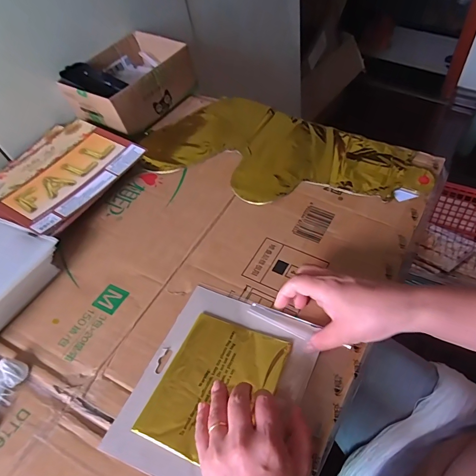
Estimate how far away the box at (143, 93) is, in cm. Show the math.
Endpoints: (77, 116), (190, 54)
True span ~ 22.4 cm
Span in the image = sqrt((190 - 77)**2 + (116 - 54)**2) = 129 px
Focal length ~ 340 px
Distance = focal length * true span / span in the image = 340 * 22.4 / 129 = 59.0 cm
